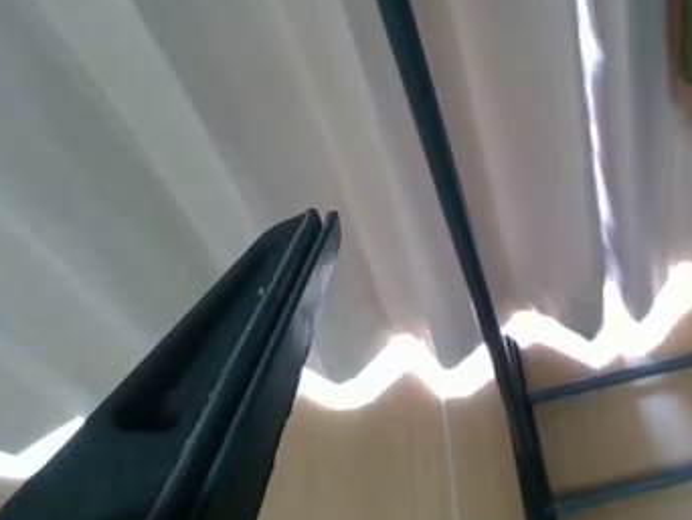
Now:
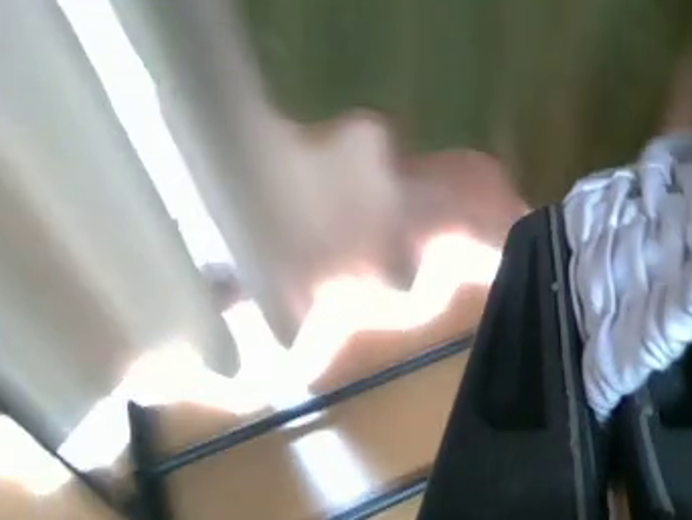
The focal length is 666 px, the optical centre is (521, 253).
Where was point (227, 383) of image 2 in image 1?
[584, 341]
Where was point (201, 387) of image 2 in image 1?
[564, 339]
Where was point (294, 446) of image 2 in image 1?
[644, 402]
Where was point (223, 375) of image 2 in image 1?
[581, 334]
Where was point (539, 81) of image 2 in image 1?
out of view
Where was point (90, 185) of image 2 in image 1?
[537, 147]
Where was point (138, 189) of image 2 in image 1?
[573, 152]
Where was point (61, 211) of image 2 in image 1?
[507, 169]
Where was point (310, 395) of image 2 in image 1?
[654, 361]
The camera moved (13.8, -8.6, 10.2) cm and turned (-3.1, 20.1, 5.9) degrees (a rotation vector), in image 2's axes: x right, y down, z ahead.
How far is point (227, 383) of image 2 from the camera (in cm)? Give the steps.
Same point in image 1: (584, 341)
Lens distortion: small
With the camera's turn undone = (584, 341) rotated by (3.1, -20.1, -5.9) degrees = (354, 311)
Shift in x = 354 - 227 = 127 px
Pixels from centre = 354 - 521 = -167 px
Depth = (focal length * move right - pixels from centre * move ahead) / shift = (666 * 13.8 - (-167) * 10.2) / 127 = (9190.8 - (-1703.4)) / 127 = 10894.2 / 127 = 85.8 cm
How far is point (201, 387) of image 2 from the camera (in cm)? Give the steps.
Same point in image 1: (564, 339)
Lens distortion: small
With the camera's turn undone = (564, 339) rotated by (3.1, -20.1, -5.9) degrees = (333, 312)
Shift in x = 333 - 201 = 132 px
Pixels from centre = 333 - 521 = -188 px
Depth = (focal length * move right - pixels from centre * move ahead) / shift = (666 * 13.8 - (-188) * 10.2) / 132 = (9190.8 - (-1917.6)) / 132 = 11108.4 / 132 = 84.2 cm
